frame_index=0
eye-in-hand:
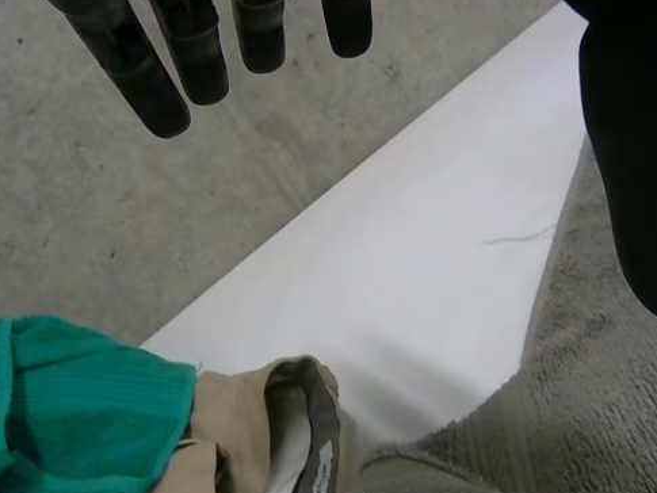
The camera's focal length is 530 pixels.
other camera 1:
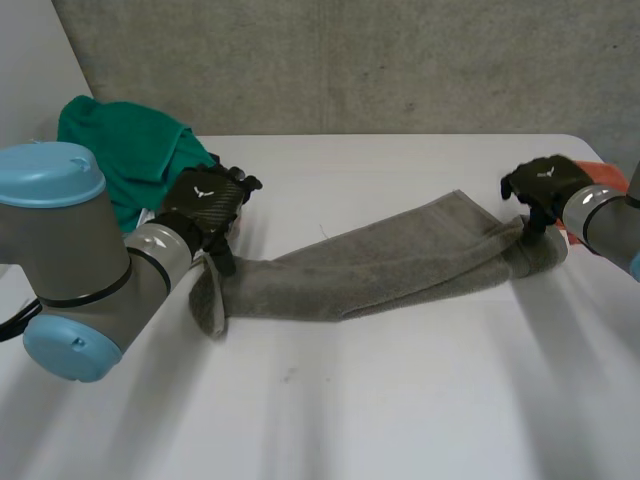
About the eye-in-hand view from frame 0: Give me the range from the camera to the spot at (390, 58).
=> ~71.4 centimeters
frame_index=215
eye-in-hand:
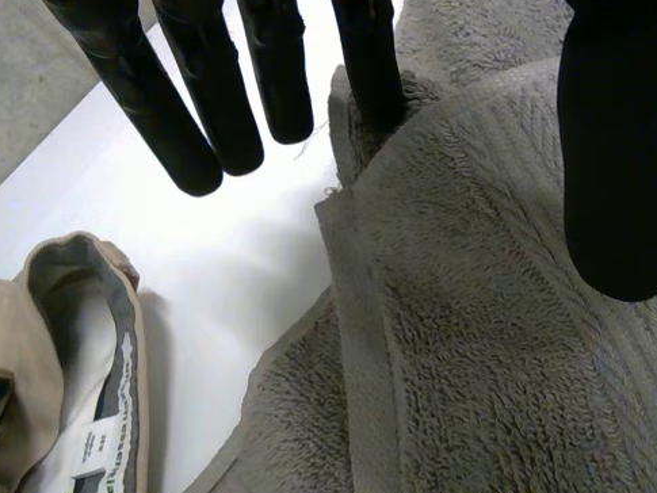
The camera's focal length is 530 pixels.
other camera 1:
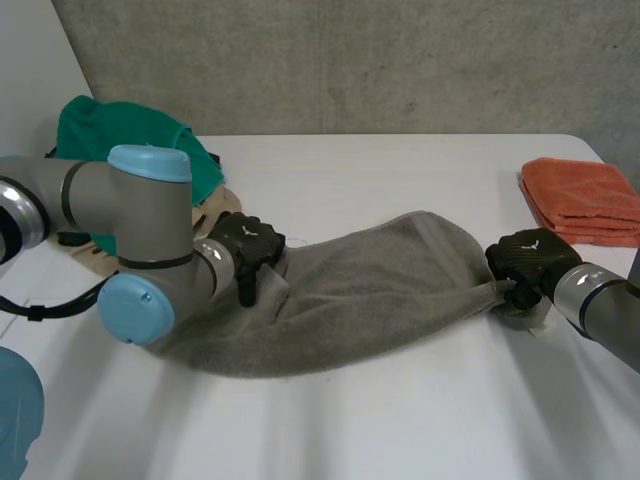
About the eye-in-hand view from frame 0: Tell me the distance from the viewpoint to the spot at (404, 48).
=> ~72.0 centimeters
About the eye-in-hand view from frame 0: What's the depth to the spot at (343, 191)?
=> ~63.1 centimeters
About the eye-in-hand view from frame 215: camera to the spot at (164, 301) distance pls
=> ~24.1 centimeters
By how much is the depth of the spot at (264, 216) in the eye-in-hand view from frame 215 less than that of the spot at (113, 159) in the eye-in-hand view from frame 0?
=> 35.3 centimeters
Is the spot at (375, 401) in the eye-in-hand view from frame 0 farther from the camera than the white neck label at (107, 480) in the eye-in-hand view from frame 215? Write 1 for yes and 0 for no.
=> 1
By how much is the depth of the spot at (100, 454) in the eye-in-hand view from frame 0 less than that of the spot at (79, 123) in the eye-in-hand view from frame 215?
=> 21.4 centimeters
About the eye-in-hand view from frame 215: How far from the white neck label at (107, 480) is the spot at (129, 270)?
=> ~7.8 centimeters
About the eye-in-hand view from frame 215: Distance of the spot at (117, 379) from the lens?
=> ~21.5 centimeters
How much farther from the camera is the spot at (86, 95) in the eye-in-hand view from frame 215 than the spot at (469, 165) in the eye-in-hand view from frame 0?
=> 8.3 centimeters
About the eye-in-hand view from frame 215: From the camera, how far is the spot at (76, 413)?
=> ~22.4 centimeters
